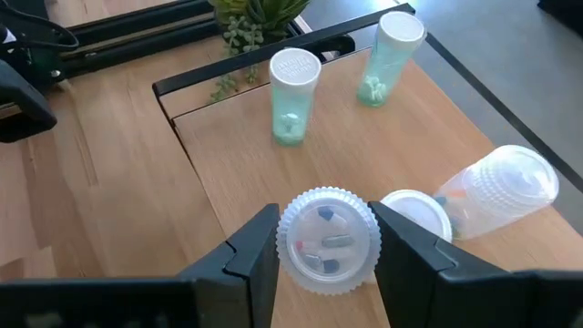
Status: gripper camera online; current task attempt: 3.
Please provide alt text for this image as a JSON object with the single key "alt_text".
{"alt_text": "A black gripper holding a clear ridged container over a wooden surface with translucent white-capped bottles and a green plant nearby"}
Would you say the white cap at (x=414, y=211) or the point at (x=365, y=145) is farther from the camera?
the point at (x=365, y=145)
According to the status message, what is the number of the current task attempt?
The current task attempt is number 3.
camera to the point at (x=297, y=248) longer than camera to the white bottle at (x=496, y=186)? Reply YES or NO.
NO
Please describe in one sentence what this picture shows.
A black robotic gripper holds a clear, ridged container with small objects inside above a wooden surface, on which several translucent, white-capped bottles and a green plant can be seen nearby.
In this picture, how far from the camera is the point at (x=159, y=238), in metres?
0.305 m
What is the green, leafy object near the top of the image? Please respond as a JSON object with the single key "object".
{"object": "plant"}
